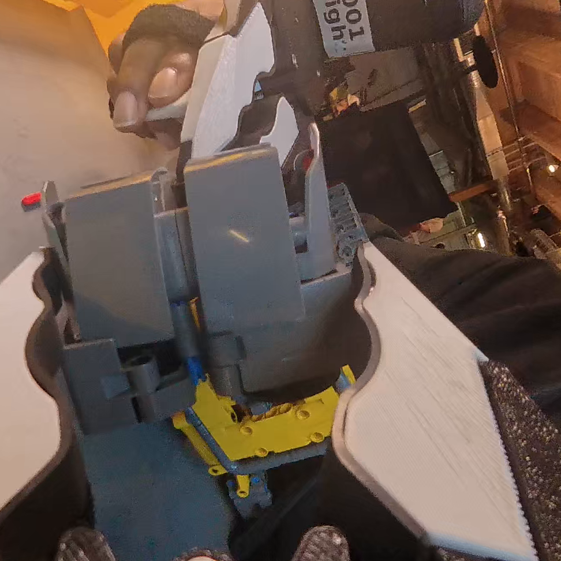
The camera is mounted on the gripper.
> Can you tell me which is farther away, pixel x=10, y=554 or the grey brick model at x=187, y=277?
the grey brick model at x=187, y=277
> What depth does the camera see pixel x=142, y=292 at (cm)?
11.5cm
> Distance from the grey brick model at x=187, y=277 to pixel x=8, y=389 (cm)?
5.4cm
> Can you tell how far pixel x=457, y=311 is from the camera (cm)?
39.0cm
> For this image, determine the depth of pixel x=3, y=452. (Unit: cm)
6.5cm
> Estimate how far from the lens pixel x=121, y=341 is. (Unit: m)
0.115m
